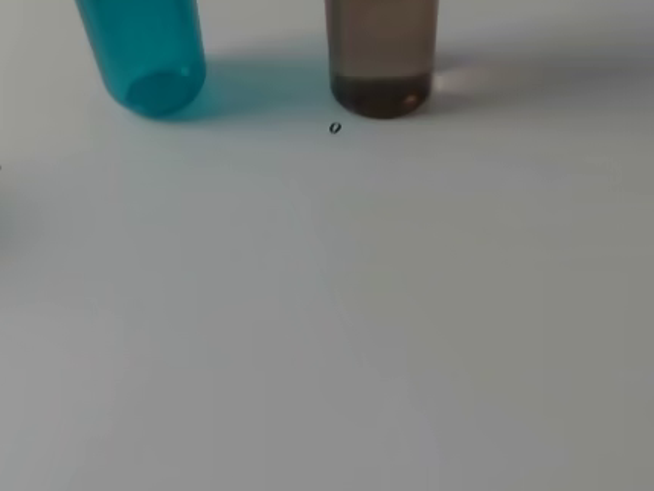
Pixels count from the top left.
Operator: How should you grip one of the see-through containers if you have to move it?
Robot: Gently around its sides, keeping it upright
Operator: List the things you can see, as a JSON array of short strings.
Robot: ["translucent teal container", "translucent smoky brown container", "tiny dark ring-shaped item", "pale surface"]
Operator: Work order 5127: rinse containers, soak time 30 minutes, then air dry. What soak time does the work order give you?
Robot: The work order gives a soak time of 30 minutes.
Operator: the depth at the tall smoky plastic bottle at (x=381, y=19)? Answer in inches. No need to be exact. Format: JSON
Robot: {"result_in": 19}
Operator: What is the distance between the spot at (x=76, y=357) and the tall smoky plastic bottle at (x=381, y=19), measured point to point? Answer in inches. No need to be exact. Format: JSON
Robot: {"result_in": 9}
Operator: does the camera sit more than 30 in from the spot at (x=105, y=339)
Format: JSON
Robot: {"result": false}
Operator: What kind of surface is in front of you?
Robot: A plain, pale, smooth surface
